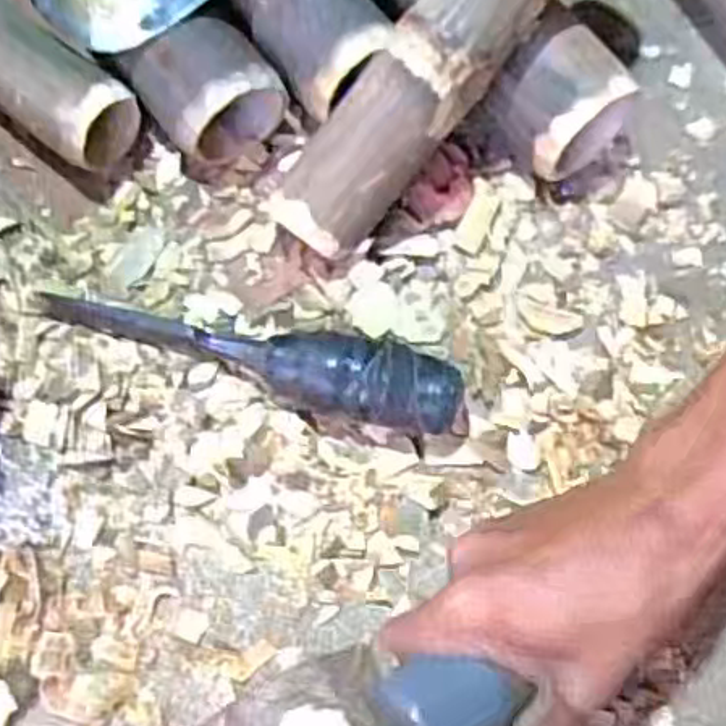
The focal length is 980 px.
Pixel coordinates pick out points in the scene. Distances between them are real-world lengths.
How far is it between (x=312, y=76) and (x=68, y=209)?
0.137 m

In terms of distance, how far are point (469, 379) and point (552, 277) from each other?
0.225 ft

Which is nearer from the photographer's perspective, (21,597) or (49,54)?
(21,597)

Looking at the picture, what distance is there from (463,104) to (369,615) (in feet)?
0.756

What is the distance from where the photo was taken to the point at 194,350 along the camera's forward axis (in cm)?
45.9

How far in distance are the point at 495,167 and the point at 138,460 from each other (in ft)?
0.755

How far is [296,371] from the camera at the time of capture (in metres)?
0.438

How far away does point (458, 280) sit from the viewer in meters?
0.483

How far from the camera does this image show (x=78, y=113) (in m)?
0.448

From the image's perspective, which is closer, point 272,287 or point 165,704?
point 165,704

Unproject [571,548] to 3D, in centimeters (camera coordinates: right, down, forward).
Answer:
(7.1, 6.4, 33.8)

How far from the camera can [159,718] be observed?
412 millimetres

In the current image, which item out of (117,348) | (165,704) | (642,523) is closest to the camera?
(642,523)

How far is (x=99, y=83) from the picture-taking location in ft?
1.508

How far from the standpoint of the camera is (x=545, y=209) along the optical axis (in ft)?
1.635

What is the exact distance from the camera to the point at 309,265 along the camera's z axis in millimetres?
473

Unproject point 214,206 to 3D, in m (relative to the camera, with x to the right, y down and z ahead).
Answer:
(-0.074, -0.078, 0.488)

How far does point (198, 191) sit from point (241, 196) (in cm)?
2.2

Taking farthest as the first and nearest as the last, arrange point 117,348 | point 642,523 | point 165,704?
point 117,348 → point 165,704 → point 642,523

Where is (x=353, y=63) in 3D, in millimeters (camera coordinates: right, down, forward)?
(-5, -137, 456)

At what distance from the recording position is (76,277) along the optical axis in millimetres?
473

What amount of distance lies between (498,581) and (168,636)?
0.532ft

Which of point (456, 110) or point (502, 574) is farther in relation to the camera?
point (456, 110)
